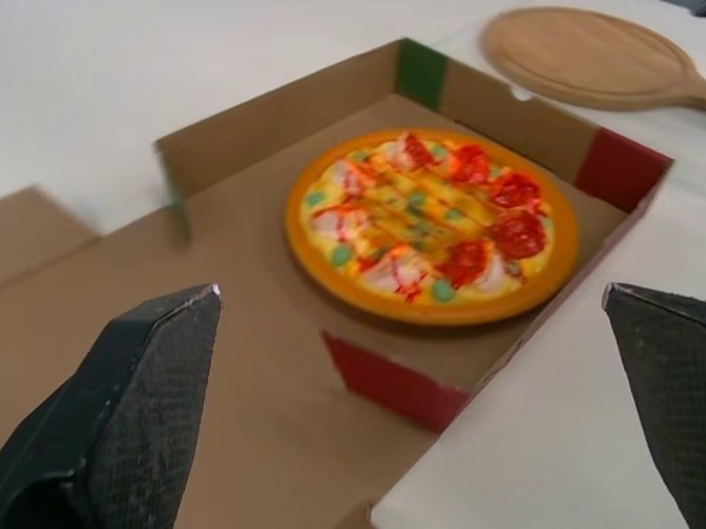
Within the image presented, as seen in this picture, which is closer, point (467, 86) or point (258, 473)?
point (258, 473)

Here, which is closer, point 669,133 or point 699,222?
point 699,222

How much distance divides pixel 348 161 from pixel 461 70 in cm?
11.5

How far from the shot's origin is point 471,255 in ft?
0.975

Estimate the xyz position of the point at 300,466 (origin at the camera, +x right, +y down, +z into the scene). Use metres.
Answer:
(-0.021, 0.083, 0.233)

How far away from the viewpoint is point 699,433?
75mm

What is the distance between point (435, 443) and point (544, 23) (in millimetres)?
470

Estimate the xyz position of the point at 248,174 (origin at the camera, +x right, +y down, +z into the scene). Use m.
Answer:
(-0.068, -0.059, 0.365)

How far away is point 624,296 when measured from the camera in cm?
9.6

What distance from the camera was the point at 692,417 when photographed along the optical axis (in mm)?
76

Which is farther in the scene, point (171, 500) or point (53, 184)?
point (53, 184)

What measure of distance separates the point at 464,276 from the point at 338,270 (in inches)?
2.55

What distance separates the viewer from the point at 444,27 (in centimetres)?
54.5

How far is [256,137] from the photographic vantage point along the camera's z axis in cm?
36.3

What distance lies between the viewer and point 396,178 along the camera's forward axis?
1.125 feet

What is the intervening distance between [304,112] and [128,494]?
13.57 inches

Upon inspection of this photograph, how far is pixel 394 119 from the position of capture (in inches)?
16.46

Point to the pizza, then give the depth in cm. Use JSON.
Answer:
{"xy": [432, 222], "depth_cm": 31.7}
